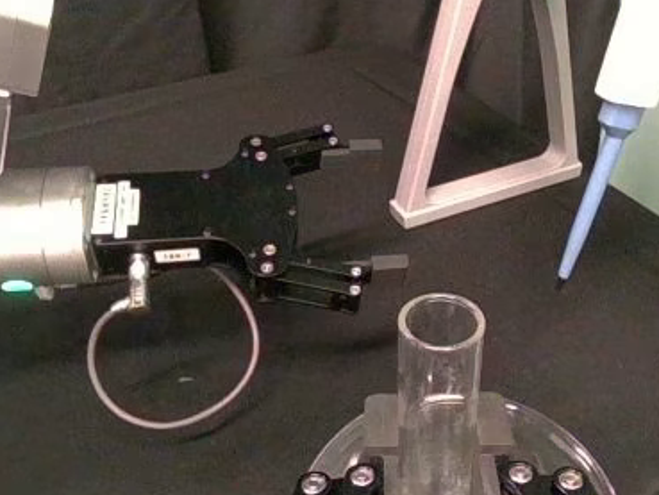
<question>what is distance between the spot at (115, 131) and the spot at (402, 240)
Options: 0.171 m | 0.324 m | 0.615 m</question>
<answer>0.324 m</answer>
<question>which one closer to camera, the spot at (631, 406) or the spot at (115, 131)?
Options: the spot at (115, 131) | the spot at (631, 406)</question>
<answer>the spot at (631, 406)</answer>
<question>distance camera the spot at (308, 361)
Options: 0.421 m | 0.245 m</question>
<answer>0.421 m</answer>
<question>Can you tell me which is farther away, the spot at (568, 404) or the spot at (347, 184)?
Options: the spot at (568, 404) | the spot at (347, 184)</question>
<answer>the spot at (347, 184)</answer>
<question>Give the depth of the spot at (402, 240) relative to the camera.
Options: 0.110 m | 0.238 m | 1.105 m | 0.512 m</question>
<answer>0.512 m</answer>
